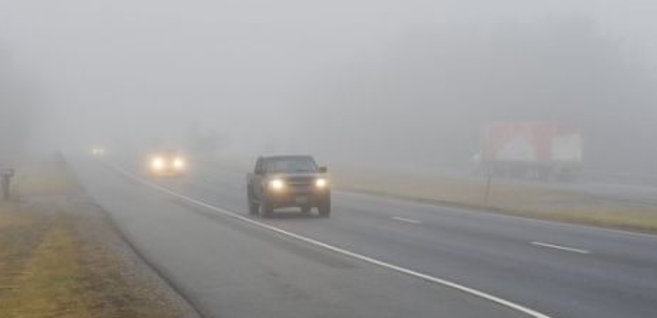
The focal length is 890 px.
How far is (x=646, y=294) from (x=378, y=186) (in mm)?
39431

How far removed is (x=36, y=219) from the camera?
2518cm

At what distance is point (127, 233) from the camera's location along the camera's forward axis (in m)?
21.0

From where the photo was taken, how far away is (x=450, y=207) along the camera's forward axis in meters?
30.8

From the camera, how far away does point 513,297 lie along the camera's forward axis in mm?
11012

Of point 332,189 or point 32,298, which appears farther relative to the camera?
point 332,189

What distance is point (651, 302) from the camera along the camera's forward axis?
1063cm

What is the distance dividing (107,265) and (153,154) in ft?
182

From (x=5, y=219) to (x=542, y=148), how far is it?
1533 inches

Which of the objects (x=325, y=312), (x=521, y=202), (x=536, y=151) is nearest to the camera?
(x=325, y=312)

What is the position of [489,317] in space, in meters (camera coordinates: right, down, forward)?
(1.73, 1.70, 9.62)

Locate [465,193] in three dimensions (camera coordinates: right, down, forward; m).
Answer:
(6.42, 1.62, 42.02)

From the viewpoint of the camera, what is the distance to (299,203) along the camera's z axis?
2537 centimetres

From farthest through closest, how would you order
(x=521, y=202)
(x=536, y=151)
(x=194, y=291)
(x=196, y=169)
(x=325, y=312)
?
(x=196, y=169), (x=536, y=151), (x=521, y=202), (x=194, y=291), (x=325, y=312)

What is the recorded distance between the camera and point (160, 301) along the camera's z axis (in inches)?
427

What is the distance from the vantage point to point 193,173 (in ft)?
226

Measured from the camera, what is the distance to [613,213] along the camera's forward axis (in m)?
28.3

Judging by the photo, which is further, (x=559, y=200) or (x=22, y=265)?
(x=559, y=200)

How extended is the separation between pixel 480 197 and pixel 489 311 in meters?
28.7

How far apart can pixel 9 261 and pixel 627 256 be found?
10.7 meters

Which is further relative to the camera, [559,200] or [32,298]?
[559,200]

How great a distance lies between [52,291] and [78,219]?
44.9 feet

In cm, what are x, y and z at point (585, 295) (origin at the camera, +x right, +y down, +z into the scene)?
(320, 170, 1114)
